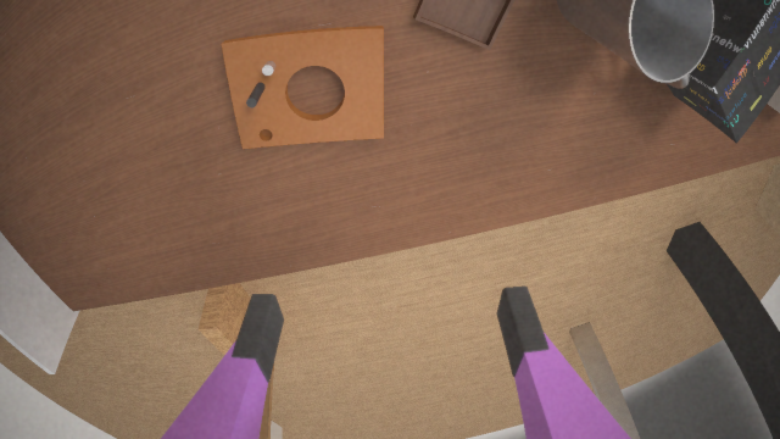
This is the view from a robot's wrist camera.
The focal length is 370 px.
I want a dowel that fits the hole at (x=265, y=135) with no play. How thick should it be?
0.012 m

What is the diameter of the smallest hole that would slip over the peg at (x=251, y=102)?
0.008 m

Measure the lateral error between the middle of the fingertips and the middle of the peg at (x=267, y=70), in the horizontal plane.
0.074 m

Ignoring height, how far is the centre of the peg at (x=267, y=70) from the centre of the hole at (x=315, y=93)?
0.042 m

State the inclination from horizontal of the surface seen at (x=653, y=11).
85 degrees

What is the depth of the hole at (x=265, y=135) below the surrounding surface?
0.008 m

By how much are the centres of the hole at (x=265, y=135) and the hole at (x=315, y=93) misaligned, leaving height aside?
0.057 m

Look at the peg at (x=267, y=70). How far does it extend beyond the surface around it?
0.011 m

